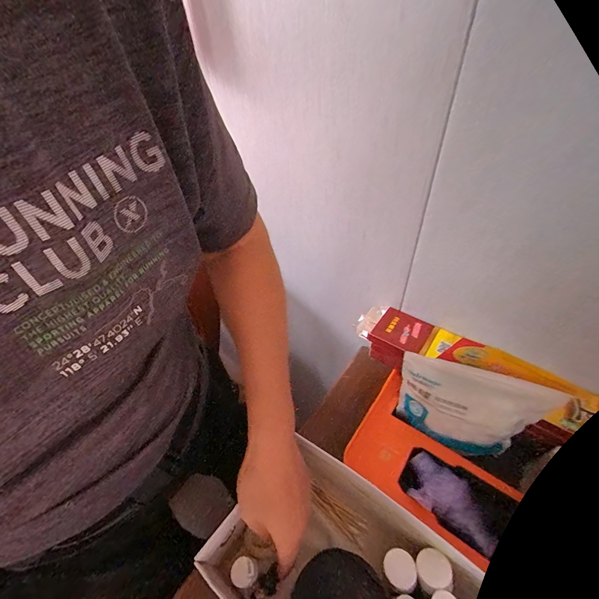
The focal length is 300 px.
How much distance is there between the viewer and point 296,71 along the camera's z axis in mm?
378

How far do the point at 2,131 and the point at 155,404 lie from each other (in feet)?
0.697

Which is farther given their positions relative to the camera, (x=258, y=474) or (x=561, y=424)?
(x=561, y=424)

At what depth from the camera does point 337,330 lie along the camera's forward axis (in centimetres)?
64.1

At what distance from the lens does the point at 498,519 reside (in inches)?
13.51

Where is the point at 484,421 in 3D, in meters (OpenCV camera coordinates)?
(0.214, 0.141, 0.351)

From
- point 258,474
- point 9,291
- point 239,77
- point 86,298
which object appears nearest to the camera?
point 9,291

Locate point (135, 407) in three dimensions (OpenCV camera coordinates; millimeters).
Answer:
(-129, 86, 240)

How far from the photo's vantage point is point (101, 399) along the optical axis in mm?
202

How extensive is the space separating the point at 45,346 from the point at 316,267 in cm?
46.2

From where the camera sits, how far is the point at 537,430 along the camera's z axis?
1.217 feet

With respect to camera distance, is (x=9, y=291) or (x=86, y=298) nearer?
(x=9, y=291)

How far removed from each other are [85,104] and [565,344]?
1.649 feet

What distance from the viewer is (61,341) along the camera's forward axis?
6.68 inches

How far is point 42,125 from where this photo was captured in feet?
0.426

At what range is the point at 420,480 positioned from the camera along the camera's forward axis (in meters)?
0.373

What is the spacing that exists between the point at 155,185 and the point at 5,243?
0.077 meters

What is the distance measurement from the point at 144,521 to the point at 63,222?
2.449 feet

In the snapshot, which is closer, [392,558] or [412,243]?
[392,558]

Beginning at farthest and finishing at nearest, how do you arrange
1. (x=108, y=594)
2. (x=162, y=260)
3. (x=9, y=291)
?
1. (x=108, y=594)
2. (x=162, y=260)
3. (x=9, y=291)

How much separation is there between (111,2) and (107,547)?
83.9 centimetres

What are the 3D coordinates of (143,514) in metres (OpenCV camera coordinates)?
(-0.335, 0.461, 0.651)

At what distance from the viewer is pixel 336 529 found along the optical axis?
384mm
